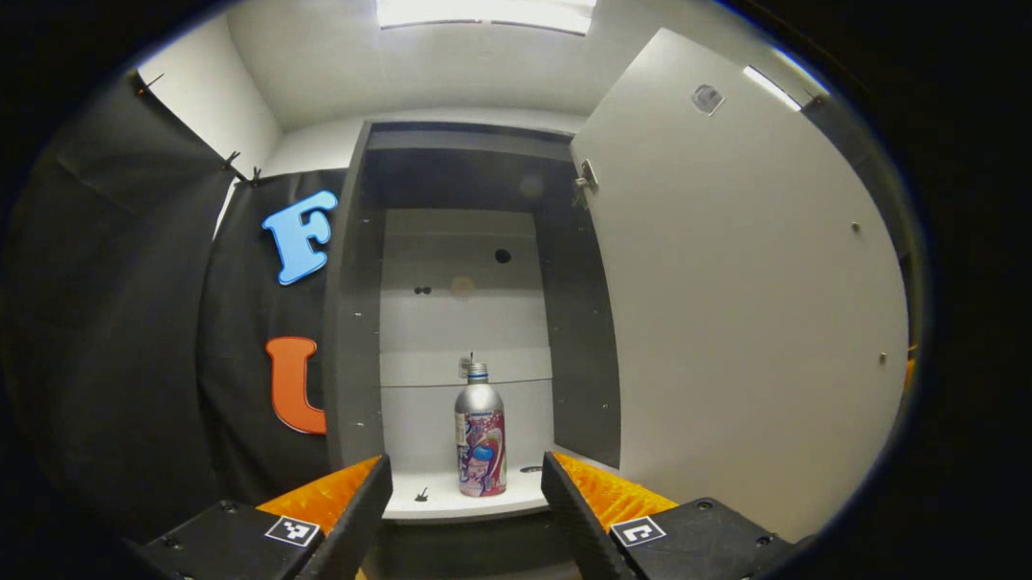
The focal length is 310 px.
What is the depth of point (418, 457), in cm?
52.2
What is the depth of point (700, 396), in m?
0.216
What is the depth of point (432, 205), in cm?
63.5
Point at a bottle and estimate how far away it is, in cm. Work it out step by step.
Pixel: (476, 407)
Endpoints: (456, 429), (504, 427)
Apparent size = √((504 − 456)² + (429 − 427)²) = 48 px
Physical size ≈ 5.6 cm
Distance from the camera = focal length × physical size ÷ apparent size = 310 × 5.6 ÷ 48 = 36.2 cm
